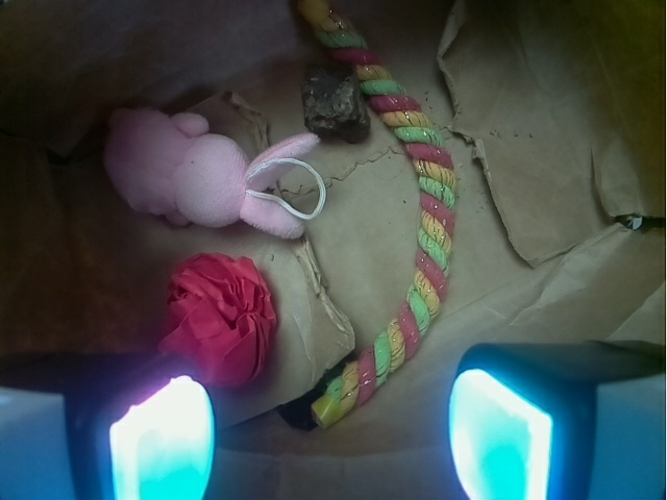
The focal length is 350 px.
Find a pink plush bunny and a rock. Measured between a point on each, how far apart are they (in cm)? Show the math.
Pink plush bunny: at (186, 174), depth ~ 13.9 cm
Rock: at (335, 106), depth ~ 15.8 cm
Gap across the image ~ 7.1 cm
Depth gap = 15.8 - 13.9 = 1.9 cm
Total distance = sqrt(gap across the image**2 + depth gap**2) = sqrt(7.1**2 + 1.9**2) = 7.3 cm
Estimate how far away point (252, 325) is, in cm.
14.0
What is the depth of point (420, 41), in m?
0.19
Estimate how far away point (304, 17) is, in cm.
16.7
